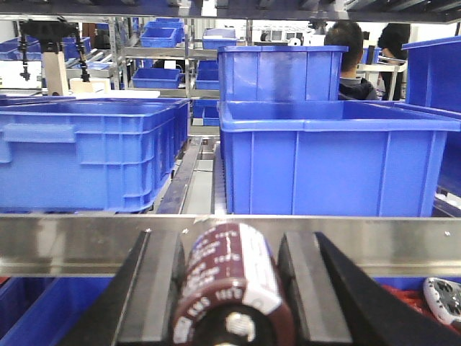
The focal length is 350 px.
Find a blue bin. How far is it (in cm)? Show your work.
Position in the image: (338, 158)
Edges: (223, 156), (440, 160)
Apparent size = sqrt((440 - 223)^2 + (160 - 156)^2) = 217 px
Actual size: about 33.9 cm
Depth = focal length * actual size / apparent size = 350 * 33.9 / 217 = 54.7 cm
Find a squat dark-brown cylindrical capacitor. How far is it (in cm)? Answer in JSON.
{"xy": [233, 304], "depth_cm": 8.4}
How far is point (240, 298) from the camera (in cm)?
8.3
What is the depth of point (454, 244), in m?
0.525
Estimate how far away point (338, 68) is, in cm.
96.3
